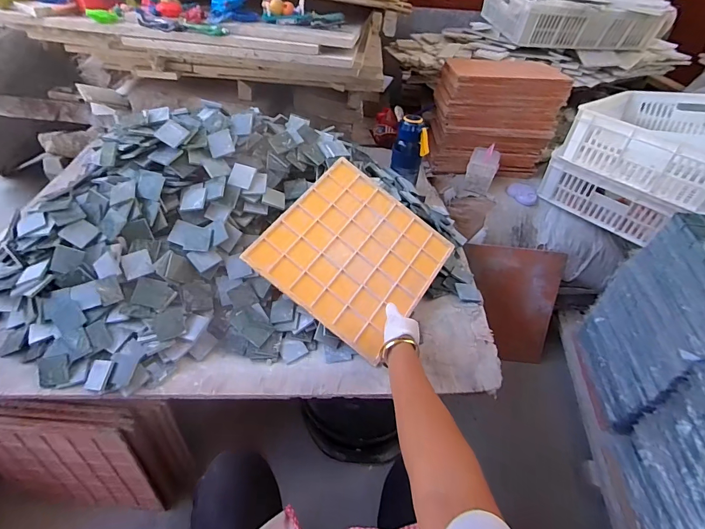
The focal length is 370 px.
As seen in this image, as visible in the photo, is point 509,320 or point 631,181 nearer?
point 631,181

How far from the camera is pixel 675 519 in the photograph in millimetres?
732

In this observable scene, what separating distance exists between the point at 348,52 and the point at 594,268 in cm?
111.6

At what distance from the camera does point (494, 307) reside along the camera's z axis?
4.246 ft

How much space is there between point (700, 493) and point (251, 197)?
3.421 feet

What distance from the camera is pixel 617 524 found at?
85.2cm

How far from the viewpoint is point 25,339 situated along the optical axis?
686 millimetres

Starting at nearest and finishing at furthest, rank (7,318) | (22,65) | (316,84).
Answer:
(7,318) < (316,84) < (22,65)

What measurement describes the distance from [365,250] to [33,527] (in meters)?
1.04

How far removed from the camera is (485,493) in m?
0.39

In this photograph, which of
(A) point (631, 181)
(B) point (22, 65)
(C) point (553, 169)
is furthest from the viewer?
(B) point (22, 65)

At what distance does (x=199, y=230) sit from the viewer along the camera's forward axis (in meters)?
0.77

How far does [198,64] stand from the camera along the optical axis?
1.27m

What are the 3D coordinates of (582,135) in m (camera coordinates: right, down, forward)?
(0.666, -0.375, 1.066)

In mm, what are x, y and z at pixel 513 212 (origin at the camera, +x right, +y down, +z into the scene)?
(538, -174, 1229)

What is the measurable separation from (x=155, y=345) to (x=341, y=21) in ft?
3.34

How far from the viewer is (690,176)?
983 millimetres

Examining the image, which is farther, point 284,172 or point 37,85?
point 37,85

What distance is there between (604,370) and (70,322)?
1.37 metres

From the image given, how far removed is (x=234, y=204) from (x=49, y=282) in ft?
1.23

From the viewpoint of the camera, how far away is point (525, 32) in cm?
145.3

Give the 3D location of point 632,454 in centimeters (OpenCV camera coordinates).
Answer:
(68.1, 46.4, 89.5)

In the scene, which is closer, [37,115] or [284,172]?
[284,172]
